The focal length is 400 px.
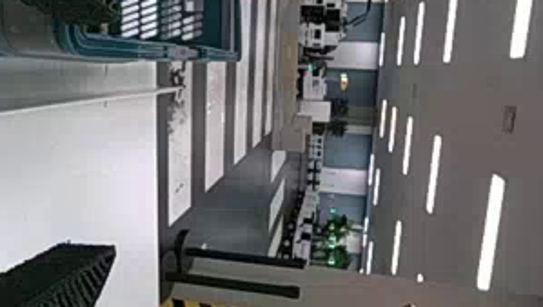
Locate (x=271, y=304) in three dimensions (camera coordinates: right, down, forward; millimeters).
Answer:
(-2, 1003, 2676)

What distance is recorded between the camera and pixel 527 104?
3494mm

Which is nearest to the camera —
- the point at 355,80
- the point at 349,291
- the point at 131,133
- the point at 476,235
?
the point at 131,133

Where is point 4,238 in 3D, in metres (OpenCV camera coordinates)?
(-0.239, 0.076, 0.348)

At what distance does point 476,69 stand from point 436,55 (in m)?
2.006

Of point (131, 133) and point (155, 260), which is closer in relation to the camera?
point (131, 133)

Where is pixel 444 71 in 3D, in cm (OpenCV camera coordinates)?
(270.4, -128.7, 616.7)

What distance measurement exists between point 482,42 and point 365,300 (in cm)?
351.0

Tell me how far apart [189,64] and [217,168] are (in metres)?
1.155

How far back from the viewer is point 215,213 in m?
3.706

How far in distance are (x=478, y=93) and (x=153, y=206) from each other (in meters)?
4.886

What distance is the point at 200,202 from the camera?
3233 millimetres

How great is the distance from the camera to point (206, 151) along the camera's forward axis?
3.247 metres

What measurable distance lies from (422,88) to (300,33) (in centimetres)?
296.4

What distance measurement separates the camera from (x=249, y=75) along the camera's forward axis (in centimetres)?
463.9

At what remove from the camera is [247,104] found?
4.694m

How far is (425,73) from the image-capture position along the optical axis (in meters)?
7.331

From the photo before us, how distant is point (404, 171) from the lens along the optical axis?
855.1 centimetres

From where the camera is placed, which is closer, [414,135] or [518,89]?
[518,89]

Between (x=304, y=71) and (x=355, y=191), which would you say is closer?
(x=304, y=71)

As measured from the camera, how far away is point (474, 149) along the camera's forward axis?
469.7cm

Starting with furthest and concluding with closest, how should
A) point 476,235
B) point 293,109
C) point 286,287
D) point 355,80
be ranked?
1. point 355,80
2. point 293,109
3. point 476,235
4. point 286,287

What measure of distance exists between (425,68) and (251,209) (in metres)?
4.394
